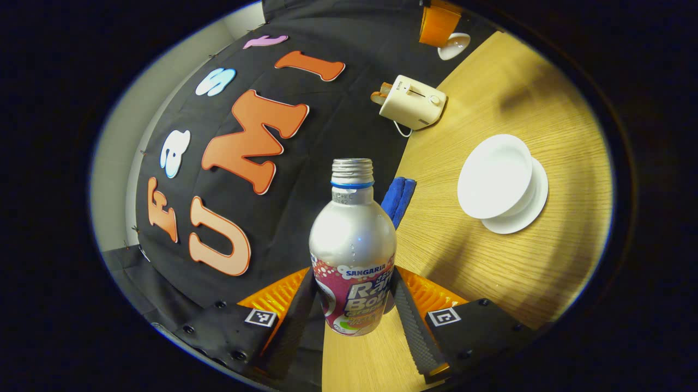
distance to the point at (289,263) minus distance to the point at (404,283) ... 40.5 cm.
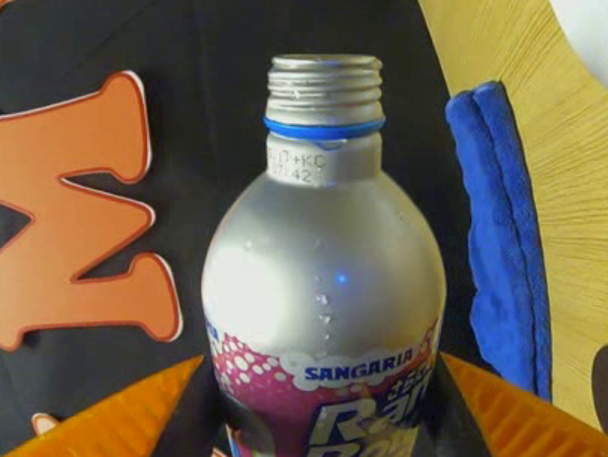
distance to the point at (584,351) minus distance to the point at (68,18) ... -25.0 cm.
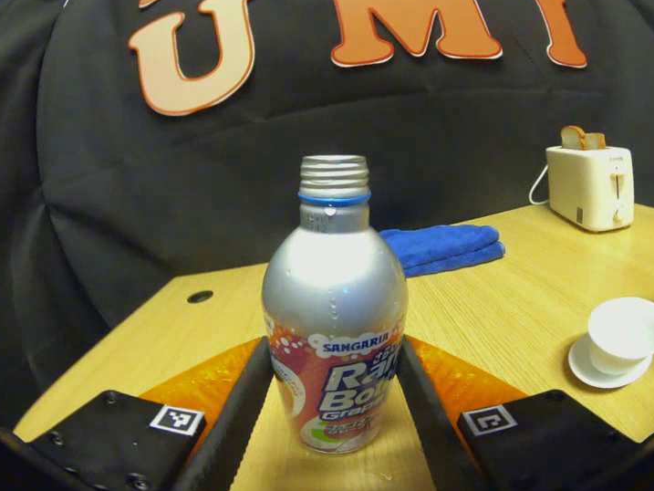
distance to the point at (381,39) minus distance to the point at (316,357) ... 28.4 cm.
